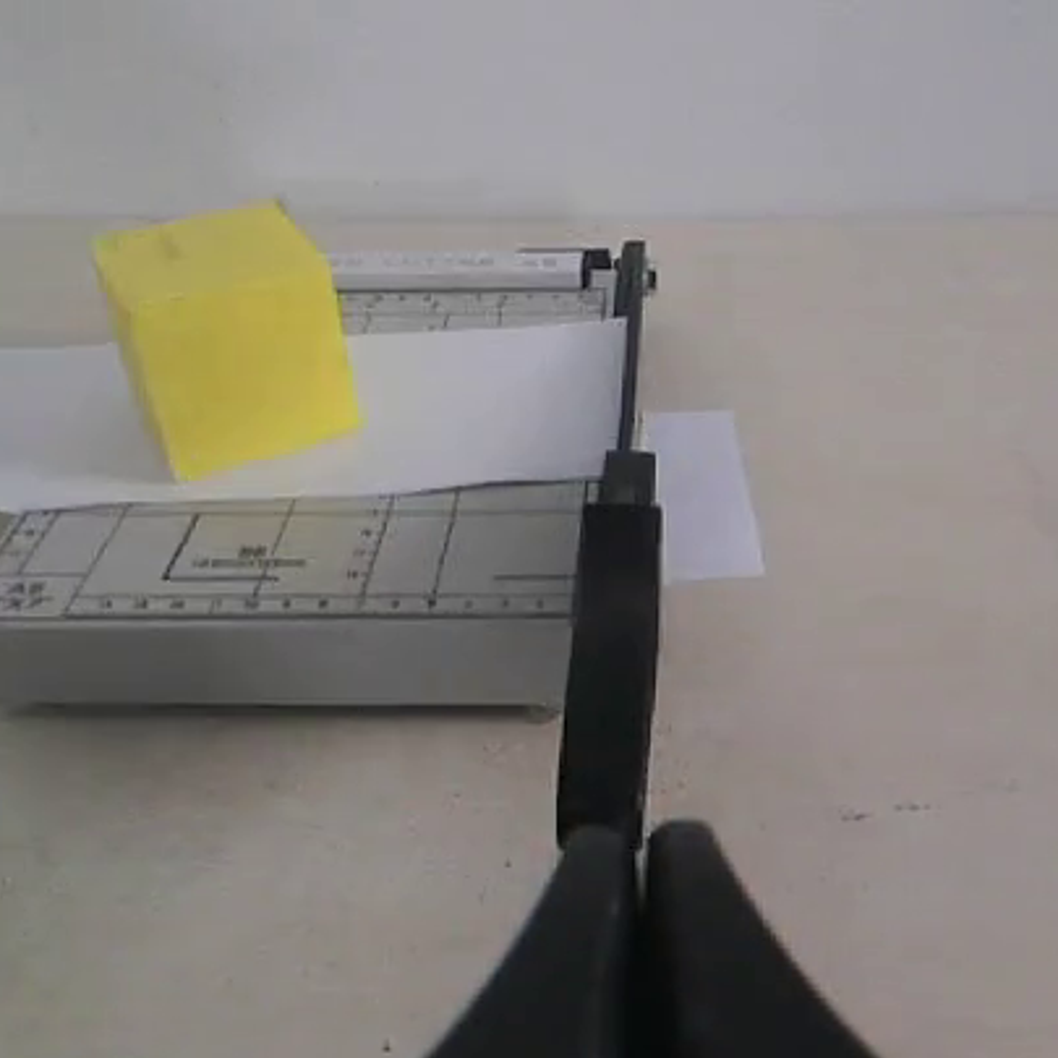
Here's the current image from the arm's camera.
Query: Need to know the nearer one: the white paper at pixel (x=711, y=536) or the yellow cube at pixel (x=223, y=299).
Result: The yellow cube is nearer.
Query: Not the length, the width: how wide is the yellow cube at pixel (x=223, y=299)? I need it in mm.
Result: 62 millimeters
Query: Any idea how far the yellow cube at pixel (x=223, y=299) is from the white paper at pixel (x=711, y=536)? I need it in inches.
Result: About 6.8 inches, straight-line.
